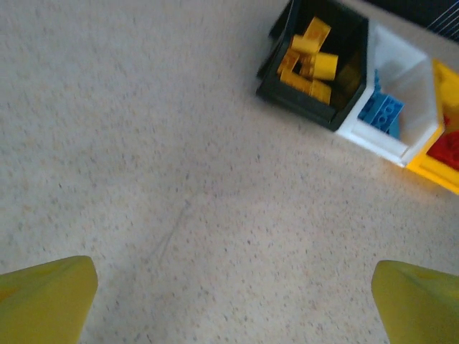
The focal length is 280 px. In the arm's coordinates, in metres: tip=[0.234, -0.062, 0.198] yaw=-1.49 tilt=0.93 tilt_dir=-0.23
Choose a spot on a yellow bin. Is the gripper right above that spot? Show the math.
Yellow bin: pixel (430, 171)
Going straight down, the gripper lands at: (155, 280)
Offset right in the picture ≈ 0.370 m
Offset up in the picture ≈ 0.153 m
Picture right, in the arm's axes = (cos(yaw), sin(yaw)) = (cos(-1.49), sin(-1.49)) = (0.081, -0.997)
Picture up, in the arm's axes = (-sin(yaw), cos(yaw)) = (0.997, 0.081)
Move = offset right × picture right + offset up × picture up = 0.370 × (0.081, -0.997) + 0.153 × (0.997, 0.081) = (0.183, -0.356) m
New position = tip + move = (0.234, -0.062) + (0.183, -0.356) = (0.417, -0.418) m
Length of the move = √(0.183² + (-0.356)²) = 0.400 m
Lined up (within 0.02 m)? 0.400 ≥ 0.02, so no
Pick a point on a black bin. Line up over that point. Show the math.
Black bin: pixel (287, 100)
Going straight down, the gripper lands at: (155, 280)
Offset right in the picture ≈ 0.133 m
Offset up in the picture ≈ 0.212 m
Picture right, in the arm's axes = (cos(yaw), sin(yaw)) = (cos(-1.49), sin(-1.49)) = (0.081, -0.997)
Picture up, in the arm's axes = (-sin(yaw), cos(yaw)) = (0.997, 0.081)
Move = offset right × picture right + offset up × picture up = 0.133 × (0.081, -0.997) + 0.212 × (0.997, 0.081) = (0.222, -0.115) m
New position = tip + move = (0.234, -0.062) + (0.222, -0.115) = (0.456, -0.177) m
Length of the move = √(0.222² + (-0.115)²) = 0.250 m
Lined up before the move (within 0.02 m)? 0.250 ≥ 0.02, so no
